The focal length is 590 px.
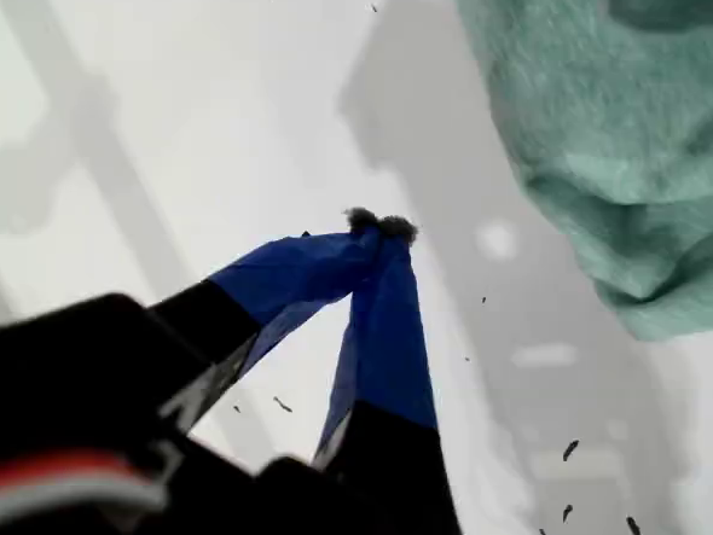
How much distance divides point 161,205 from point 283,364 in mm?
91

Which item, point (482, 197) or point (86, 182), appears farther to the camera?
point (86, 182)

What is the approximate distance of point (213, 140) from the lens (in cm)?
23.3

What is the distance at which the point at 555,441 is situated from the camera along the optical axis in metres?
0.234

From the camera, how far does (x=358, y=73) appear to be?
0.194 metres

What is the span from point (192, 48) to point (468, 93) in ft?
0.338

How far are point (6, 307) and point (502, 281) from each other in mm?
301

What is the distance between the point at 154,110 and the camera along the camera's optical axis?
239 mm

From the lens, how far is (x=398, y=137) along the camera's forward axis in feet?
0.652

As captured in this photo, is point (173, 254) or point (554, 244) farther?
point (173, 254)

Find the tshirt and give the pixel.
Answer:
(595,128)

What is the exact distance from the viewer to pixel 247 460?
0.335 meters

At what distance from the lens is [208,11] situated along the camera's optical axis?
207 millimetres

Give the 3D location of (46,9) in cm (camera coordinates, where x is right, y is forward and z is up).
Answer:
(-12.3, 24.0, 10.3)

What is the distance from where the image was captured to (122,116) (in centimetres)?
24.7

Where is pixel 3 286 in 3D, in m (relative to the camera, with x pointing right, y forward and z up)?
(-0.205, 0.349, -0.011)

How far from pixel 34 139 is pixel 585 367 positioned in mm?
258
